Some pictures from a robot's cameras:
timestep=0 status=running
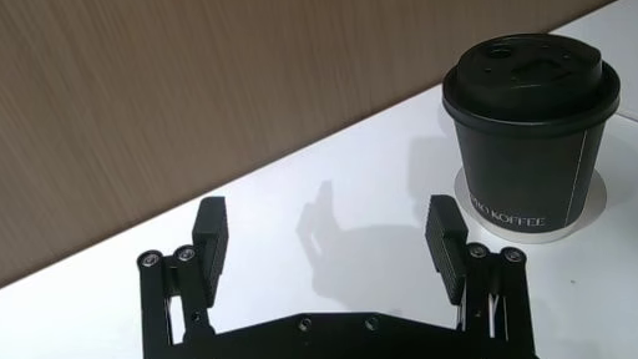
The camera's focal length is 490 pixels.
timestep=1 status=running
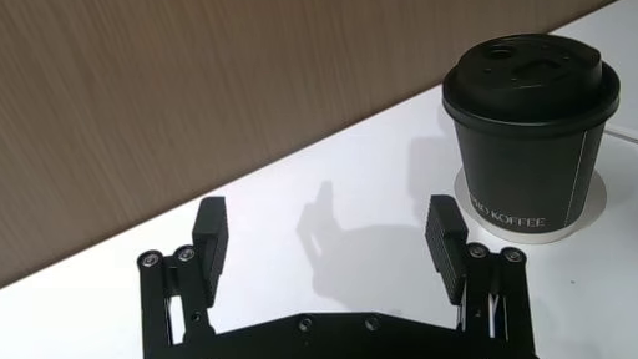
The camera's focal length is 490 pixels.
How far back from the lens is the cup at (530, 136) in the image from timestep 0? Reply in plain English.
By my estimate, the cup at (530, 136) in the image from timestep 0 is 22.2 centimeters from the camera.

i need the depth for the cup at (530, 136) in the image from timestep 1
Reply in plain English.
The photo places the cup at (530, 136) in the image from timestep 1 at a depth of 22.1 centimeters.

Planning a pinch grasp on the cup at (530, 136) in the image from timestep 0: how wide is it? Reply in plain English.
The true width of the cup at (530, 136) in the image from timestep 0 is 8.2 centimeters.

